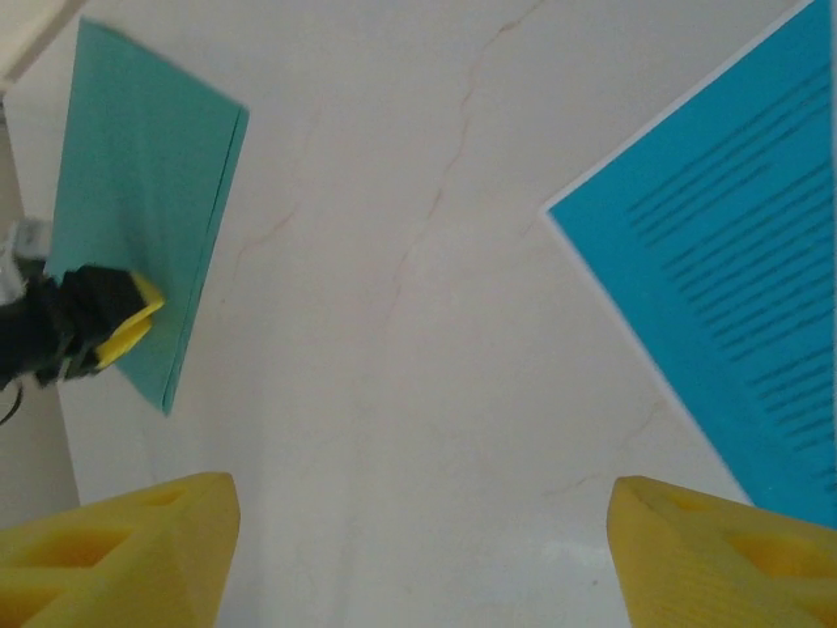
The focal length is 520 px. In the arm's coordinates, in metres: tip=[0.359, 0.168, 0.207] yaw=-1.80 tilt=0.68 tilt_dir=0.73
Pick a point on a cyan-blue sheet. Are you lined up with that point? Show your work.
Cyan-blue sheet: at (733, 301)
Spot straight below the gripper: (635, 351)
Error right in the picture ≈ 0.040 m
Error up in the picture ≈ 0.026 m
Picture right, in the arm's axes = (cos(yaw), sin(yaw)) = (cos(-1.80), sin(-1.80)) = (-0.227, -0.974)
Picture up, in the arm's axes = (-sin(yaw), cos(yaw)) = (0.974, -0.227)
Move = error right * picture right + error up * picture up = 0.040 * (-0.227, -0.974) + 0.026 * (0.974, -0.227) = (0.016, -0.045) m
Goal = tip + move = (0.359, 0.168) + (0.016, -0.045) = (0.375, 0.123) m
Distance to move = sqrt(0.016^2 + (-0.045)^2) = 0.048 m
Lined up (within 0.02 m)? 0.048 >= 0.02, so no
